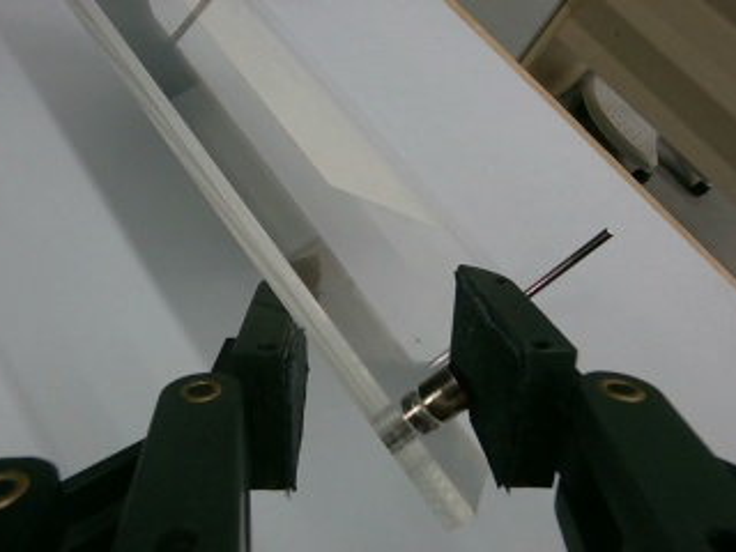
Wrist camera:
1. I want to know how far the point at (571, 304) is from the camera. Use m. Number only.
0.326
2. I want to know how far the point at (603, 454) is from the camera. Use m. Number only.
0.063
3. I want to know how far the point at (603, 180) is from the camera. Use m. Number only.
0.432
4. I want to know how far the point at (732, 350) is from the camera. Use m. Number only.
0.375
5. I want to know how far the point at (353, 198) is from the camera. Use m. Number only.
0.295
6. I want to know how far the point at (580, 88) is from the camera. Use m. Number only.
1.895
